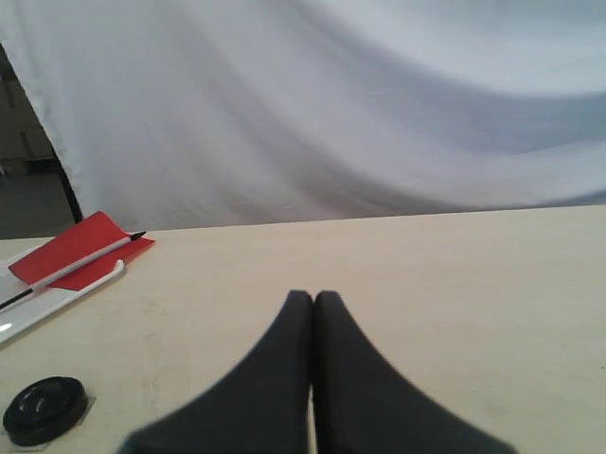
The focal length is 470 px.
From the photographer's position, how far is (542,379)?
389 mm

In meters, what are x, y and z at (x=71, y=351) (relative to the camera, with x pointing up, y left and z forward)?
(-0.150, 0.241, 0.493)

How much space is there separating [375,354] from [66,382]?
0.421 metres

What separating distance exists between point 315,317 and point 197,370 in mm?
382

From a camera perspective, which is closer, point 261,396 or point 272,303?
point 261,396

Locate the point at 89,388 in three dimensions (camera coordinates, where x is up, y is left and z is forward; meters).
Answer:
(-0.167, 0.198, 0.439)

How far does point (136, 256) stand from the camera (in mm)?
679

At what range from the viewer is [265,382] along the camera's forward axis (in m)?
0.074

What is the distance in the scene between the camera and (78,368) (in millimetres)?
466

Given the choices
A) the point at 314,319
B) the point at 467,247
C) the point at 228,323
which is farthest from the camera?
the point at 467,247

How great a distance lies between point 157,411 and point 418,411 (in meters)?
0.393

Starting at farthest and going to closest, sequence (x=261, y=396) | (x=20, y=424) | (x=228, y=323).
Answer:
(x=228, y=323) > (x=20, y=424) > (x=261, y=396)

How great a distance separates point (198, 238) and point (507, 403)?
1.577 ft

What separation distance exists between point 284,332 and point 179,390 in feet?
1.226

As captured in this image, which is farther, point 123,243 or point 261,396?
point 123,243

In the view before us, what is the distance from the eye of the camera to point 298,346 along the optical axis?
88 millimetres

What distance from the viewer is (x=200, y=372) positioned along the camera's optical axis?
442mm

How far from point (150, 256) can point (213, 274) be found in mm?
125

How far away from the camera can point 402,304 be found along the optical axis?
506mm

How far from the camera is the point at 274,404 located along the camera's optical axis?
0.066m

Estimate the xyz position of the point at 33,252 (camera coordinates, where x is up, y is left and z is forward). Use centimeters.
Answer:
(-6.1, 37.9, 66.6)

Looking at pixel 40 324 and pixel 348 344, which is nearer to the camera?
pixel 348 344

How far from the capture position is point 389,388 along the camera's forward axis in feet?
0.241
